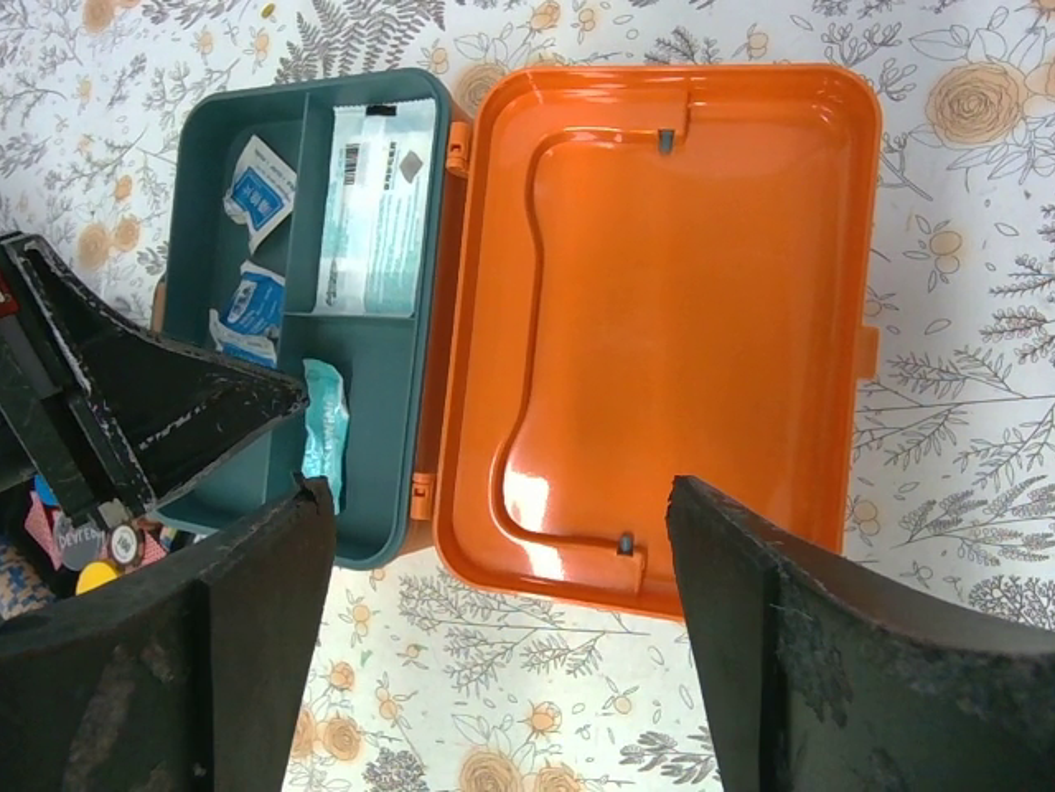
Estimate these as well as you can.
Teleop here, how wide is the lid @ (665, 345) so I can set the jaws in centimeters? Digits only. 16.2
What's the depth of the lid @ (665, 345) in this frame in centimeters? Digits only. 30.0
